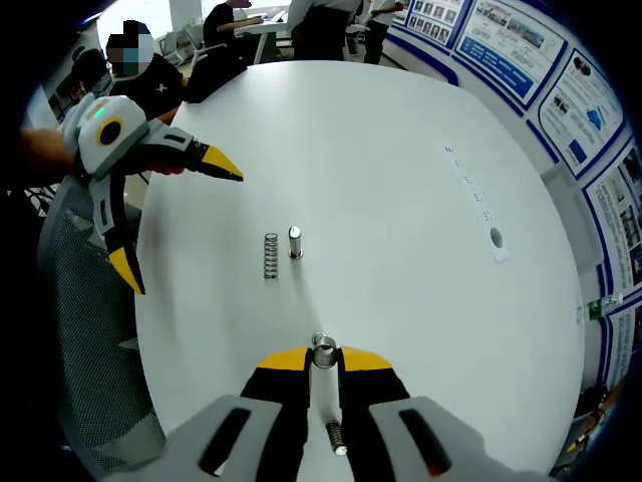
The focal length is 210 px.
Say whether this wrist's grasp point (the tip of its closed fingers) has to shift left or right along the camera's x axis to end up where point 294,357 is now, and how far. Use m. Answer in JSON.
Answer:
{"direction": "left", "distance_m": 0.018}

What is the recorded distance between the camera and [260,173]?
0.28 m

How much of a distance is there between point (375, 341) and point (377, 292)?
5.8cm

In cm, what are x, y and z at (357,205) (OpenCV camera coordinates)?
(4.4, -5.8, 27.9)

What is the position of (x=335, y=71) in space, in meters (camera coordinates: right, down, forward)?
(0.031, -0.506, 0.451)

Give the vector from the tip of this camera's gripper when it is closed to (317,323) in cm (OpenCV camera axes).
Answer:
(-1.2, 2.0, 9.4)

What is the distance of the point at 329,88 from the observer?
1.309 ft

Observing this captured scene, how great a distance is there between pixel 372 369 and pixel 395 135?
15.87 inches

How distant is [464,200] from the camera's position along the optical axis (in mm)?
315

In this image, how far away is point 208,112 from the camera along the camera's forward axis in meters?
0.34

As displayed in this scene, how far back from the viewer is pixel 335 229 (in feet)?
0.86

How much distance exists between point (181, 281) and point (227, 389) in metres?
0.14

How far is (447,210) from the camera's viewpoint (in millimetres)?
299

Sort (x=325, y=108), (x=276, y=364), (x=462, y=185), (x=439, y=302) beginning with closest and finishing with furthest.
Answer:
(x=276, y=364) → (x=439, y=302) → (x=462, y=185) → (x=325, y=108)

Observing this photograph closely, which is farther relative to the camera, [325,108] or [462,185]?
[325,108]

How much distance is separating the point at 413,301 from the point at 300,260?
14.7 centimetres

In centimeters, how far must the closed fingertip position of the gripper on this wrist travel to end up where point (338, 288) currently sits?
11.3

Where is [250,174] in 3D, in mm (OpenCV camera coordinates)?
(-108, -108, 281)

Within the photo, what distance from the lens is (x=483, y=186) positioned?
342 mm

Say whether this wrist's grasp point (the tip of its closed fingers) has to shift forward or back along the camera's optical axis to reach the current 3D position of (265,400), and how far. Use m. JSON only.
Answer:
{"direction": "back", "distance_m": 0.069}

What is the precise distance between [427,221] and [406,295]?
0.12 m

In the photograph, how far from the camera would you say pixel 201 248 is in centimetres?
23.4

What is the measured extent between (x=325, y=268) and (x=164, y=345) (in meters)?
0.23

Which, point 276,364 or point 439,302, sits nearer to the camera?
point 276,364

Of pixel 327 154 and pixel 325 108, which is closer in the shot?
pixel 327 154

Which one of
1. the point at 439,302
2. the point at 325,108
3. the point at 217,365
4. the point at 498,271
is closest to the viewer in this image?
the point at 217,365

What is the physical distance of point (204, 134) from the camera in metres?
0.31
